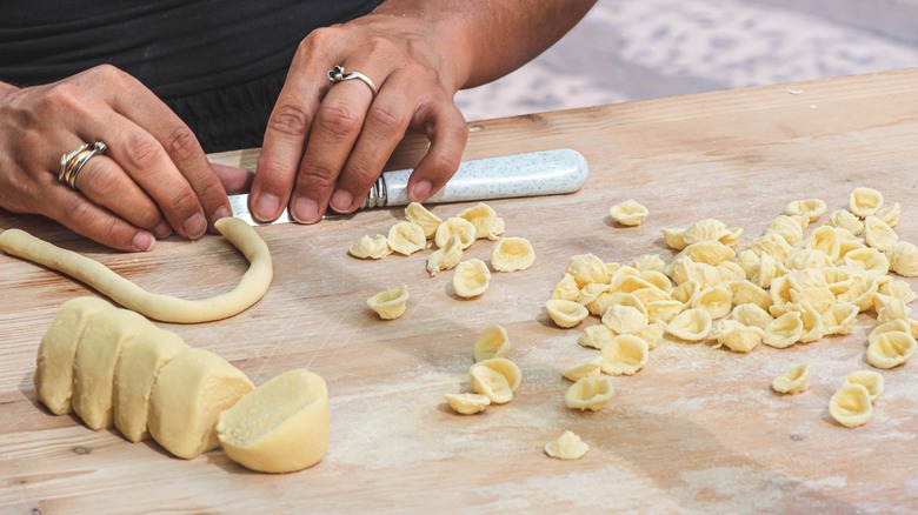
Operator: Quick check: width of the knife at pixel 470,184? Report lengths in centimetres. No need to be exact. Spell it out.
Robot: two centimetres
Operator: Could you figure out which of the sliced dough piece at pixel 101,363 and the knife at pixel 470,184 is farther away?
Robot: the knife
